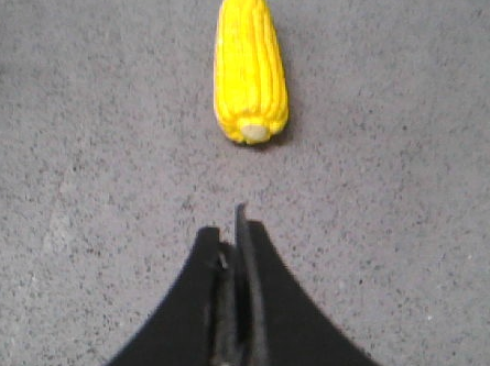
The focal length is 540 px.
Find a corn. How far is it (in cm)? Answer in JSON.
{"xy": [251, 108], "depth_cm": 35.5}
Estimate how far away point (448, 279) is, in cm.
31.2
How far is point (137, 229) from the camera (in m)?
0.34
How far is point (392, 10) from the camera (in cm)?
50.3
